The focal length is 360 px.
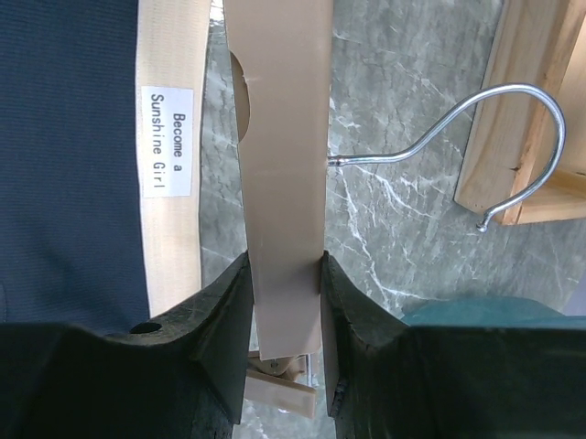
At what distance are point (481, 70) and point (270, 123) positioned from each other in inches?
9.43

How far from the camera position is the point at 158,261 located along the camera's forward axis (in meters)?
0.235

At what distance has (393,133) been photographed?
10.54 inches

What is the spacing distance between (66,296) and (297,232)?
0.175m

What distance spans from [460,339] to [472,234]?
1.136ft

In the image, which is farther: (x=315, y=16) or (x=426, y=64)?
(x=426, y=64)

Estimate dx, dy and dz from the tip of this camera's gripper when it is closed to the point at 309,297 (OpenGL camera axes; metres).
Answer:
(0.009, -0.013, 0.008)

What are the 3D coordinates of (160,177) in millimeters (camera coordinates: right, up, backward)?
(-83, 24, -215)

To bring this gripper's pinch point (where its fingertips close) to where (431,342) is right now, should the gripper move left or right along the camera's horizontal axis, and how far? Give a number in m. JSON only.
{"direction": "right", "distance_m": 0.018}

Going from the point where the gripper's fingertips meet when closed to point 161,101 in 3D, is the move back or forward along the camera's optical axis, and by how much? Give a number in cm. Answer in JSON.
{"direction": "forward", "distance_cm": 5.1}

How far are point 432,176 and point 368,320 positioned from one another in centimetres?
24.4

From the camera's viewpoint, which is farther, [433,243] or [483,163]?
[433,243]

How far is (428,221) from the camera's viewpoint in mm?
317

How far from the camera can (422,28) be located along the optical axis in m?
0.243

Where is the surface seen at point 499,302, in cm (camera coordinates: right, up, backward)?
(21.8, -9.3, -39.1)

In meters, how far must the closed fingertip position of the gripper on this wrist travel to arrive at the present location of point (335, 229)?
0.140

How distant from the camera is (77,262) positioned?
0.217 m

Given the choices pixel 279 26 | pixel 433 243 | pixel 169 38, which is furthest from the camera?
pixel 433 243

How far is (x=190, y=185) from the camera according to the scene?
0.225 meters

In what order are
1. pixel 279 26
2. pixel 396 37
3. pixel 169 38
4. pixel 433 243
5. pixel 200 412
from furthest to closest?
pixel 433 243 > pixel 396 37 > pixel 169 38 > pixel 279 26 > pixel 200 412

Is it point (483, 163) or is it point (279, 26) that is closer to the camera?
point (279, 26)

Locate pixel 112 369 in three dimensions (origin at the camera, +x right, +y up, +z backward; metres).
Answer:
(-0.021, -0.017, -0.041)

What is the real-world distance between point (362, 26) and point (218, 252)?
0.588 ft

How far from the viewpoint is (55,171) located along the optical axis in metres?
0.196

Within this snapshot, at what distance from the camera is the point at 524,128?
9.70 inches

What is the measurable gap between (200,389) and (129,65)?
0.183 m

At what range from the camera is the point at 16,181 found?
0.192 metres
